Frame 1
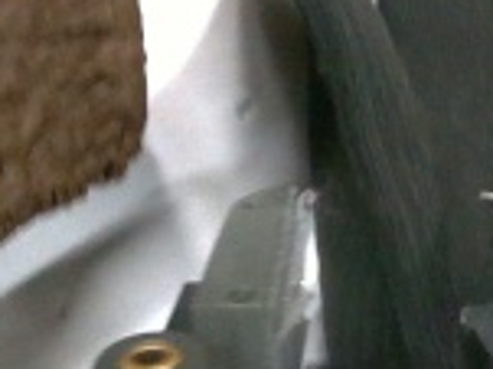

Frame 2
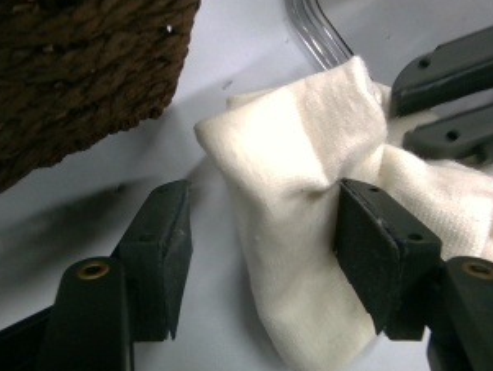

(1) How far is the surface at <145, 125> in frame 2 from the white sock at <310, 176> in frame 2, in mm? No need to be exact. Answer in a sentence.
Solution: The distance from the surface at <145, 125> in frame 2 to the white sock at <310, 176> in frame 2 is 60mm.
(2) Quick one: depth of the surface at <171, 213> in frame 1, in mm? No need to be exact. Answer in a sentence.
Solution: The z-distance from the camera to the surface at <171, 213> in frame 1 is 134mm.
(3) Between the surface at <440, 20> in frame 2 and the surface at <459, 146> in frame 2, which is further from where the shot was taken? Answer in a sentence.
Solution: Between the surface at <459, 146> in frame 2 and the surface at <440, 20> in frame 2, the greater distance from the camera belongs to the surface at <440, 20> in frame 2.
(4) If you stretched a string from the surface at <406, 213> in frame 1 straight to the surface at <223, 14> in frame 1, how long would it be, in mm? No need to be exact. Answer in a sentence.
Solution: In the real scene, the surface at <406, 213> in frame 1 and the surface at <223, 14> in frame 1 are separated by 72mm, point to point.
